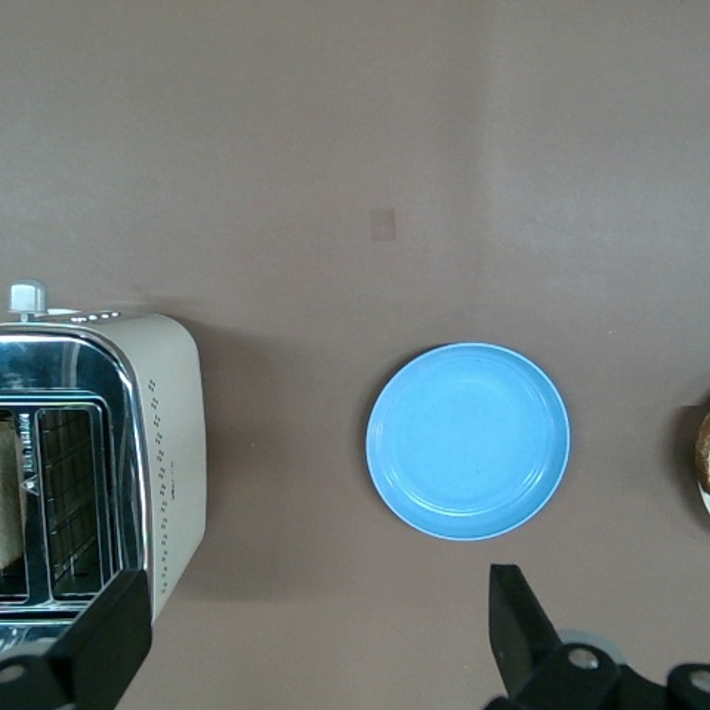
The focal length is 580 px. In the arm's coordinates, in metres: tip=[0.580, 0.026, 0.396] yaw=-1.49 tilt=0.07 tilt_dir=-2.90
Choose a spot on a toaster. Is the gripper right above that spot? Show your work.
Toaster: pixel (96, 388)
Going straight down, the gripper lands at: (344, 360)
Gap right in the image ≈ -0.160 m
Gap up in the image ≈ 0.013 m, after correcting for the viewing angle (in raw pixels, the point is below the landing spot)
Image right, in the arm's axes = (cos(yaw), sin(yaw)) = (cos(-1.49), sin(-1.49)) = (0.081, -0.997)
Image up, in the arm's axes = (-sin(yaw), cos(yaw)) = (0.997, 0.081)
Move = gap right · image right + gap up · image up = -0.160 · (0.081, -0.997) + 0.013 · (0.997, 0.081) = (0.000, 0.161) m
Target = tip + move = (0.580, 0.026) + (0.000, 0.161) = (0.580, 0.187) m
Length of the move = √(0.000² + 0.161²) = 0.161 m
Lined up (within 0.02 m)? 0.161 ≥ 0.02, so no
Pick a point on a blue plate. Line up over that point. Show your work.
Blue plate: pixel (468, 425)
Going straight down, the gripper lands at: (344, 360)
Gap right in the image ≈ 0.121 m
Gap up in the image ≈ -0.067 m
Image right, in the arm's axes = (cos(yaw), sin(yaw)) = (cos(-1.49), sin(-1.49)) = (0.081, -0.997)
Image up, in the arm's axes = (-sin(yaw), cos(yaw)) = (0.997, 0.081)
Move = gap right · image right + gap up · image up = 0.121 · (0.081, -0.997) + (-0.067) · (0.997, 0.081) = (-0.057, -0.126) m
Target = tip + move = (0.580, 0.026) + (-0.057, -0.126) = (0.523, -0.100) m
Length of the move = √((-0.057)² + (-0.126)²) = 0.138 m
Lined up to begin with (within 0.02 m)? 0.138 ≥ 0.02, so no
